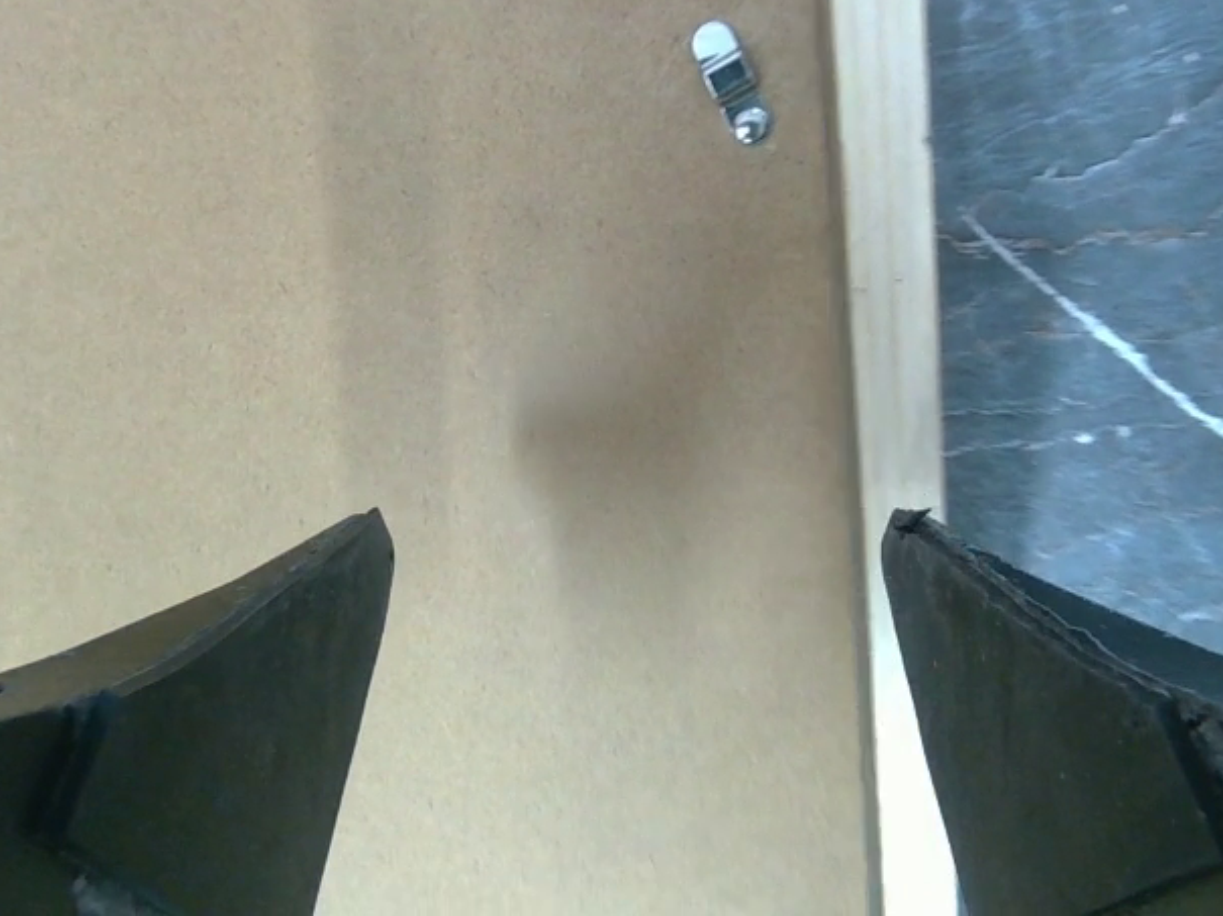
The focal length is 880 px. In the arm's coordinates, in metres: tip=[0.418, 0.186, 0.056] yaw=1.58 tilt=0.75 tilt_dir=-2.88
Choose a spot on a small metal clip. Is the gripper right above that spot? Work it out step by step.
Small metal clip: pixel (728, 77)
Going straight down, the gripper lands at: (680, 480)
Gap right in the picture ≈ 0.011 m
Gap up in the picture ≈ 0.081 m
Picture right, in the arm's axes = (cos(yaw), sin(yaw)) = (cos(1.58), sin(1.58)) = (-0.009, 1.000)
Picture up, in the arm's axes = (-sin(yaw), cos(yaw)) = (-1.000, -0.009)
Move = gap right * picture right + gap up * picture up = 0.011 * (-0.009, 1.000) + 0.081 * (-1.000, -0.009) = (-0.081, 0.010) m
New position = tip + move = (0.418, 0.186) + (-0.081, 0.010) = (0.337, 0.196) m
Distance to move = sqrt((-0.081)^2 + 0.010^2) = 0.082 m
Lined up (within 0.02 m)? 0.082 >= 0.02, so no
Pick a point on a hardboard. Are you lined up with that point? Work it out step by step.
Hardboard: pixel (300, 237)
Going straight down, the gripper lands at: (680, 480)
Gap right in the picture ≈ -0.087 m
Gap up in the picture ≈ 0.052 m
Picture right, in the arm's axes = (cos(yaw), sin(yaw)) = (cos(1.58), sin(1.58)) = (-0.009, 1.000)
Picture up, in the arm's axes = (-sin(yaw), cos(yaw)) = (-1.000, -0.009)
Move = gap right * picture right + gap up * picture up = -0.087 * (-0.009, 1.000) + 0.052 * (-1.000, -0.009) = (-0.051, -0.087) m
New position = tip + move = (0.418, 0.186) + (-0.051, -0.087) = (0.367, 0.099) m
Distance to move = sqrt((-0.051)^2 + (-0.087)^2) = 0.101 m
Lined up (within 0.02 m)? 0.101 >= 0.02, so no
